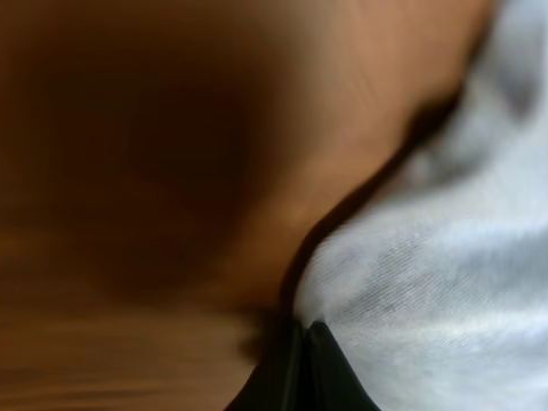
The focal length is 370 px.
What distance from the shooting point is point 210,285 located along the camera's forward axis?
102 mm

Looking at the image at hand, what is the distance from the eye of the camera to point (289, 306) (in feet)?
0.343

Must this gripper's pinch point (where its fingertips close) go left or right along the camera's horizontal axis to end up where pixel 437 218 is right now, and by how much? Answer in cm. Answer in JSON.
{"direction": "right", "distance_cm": 3.6}

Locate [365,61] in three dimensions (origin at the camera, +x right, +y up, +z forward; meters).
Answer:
(0.022, 0.034, 0.085)

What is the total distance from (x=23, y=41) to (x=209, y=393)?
4.00 inches

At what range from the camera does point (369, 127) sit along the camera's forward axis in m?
0.089

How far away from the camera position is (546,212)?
97 millimetres

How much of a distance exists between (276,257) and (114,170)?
0.045 meters

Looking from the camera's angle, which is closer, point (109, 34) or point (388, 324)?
point (109, 34)

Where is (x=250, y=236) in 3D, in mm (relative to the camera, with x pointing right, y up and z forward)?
(-6, -8, 98)

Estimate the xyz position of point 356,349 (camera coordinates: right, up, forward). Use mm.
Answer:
(24, -42, 107)

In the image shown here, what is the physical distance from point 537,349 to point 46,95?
0.153 metres

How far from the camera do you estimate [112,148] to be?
89 millimetres

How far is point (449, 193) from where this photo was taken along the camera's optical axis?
92mm

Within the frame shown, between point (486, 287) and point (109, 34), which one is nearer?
point (109, 34)

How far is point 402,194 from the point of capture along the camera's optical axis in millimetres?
93

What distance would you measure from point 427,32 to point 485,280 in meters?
0.069

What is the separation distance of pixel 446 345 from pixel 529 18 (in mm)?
90

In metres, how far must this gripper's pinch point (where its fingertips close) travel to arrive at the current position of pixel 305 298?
0.011

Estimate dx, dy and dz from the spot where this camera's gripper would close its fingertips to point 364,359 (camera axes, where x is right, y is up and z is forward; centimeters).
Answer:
(2.0, -1.2, 1.3)

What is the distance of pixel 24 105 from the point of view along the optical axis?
85mm

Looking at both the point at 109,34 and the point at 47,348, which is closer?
the point at 109,34

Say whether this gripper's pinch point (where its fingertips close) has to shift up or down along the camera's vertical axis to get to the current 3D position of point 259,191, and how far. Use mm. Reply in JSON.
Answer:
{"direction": "up", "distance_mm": 38}

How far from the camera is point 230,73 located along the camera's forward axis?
0.279 ft
